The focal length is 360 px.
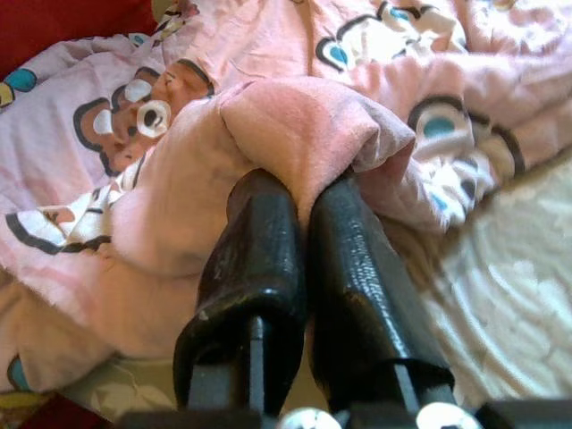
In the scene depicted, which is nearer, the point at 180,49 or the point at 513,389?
the point at 513,389

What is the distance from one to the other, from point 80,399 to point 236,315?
1.173 feet

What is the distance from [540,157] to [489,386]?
21.7cm

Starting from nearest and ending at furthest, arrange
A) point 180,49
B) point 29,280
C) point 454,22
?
point 29,280, point 454,22, point 180,49

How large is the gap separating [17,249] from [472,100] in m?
0.42

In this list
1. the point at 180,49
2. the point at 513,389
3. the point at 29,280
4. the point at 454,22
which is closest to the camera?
the point at 513,389

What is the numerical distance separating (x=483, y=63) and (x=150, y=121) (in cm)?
37.2

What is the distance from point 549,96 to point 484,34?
5.63 inches

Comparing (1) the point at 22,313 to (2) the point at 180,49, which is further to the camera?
(2) the point at 180,49

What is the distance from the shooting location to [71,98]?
0.45 metres

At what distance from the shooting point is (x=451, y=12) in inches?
17.82

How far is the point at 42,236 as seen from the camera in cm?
30.9

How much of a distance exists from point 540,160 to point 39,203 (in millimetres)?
492

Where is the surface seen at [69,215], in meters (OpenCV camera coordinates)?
(-0.191, 0.005, 0.321)

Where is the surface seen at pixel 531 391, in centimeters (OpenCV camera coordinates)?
(17.1, 12.4, 24.4)

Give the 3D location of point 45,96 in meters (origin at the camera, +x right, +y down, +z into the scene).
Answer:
(-0.294, -0.141, 0.443)

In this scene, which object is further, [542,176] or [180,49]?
[180,49]

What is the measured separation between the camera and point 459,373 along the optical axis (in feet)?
0.84

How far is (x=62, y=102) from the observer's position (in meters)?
0.44

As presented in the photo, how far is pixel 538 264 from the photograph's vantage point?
287 millimetres

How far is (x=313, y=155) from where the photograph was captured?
7.1cm

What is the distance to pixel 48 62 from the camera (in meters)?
0.50

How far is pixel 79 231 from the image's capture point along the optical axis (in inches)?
12.20
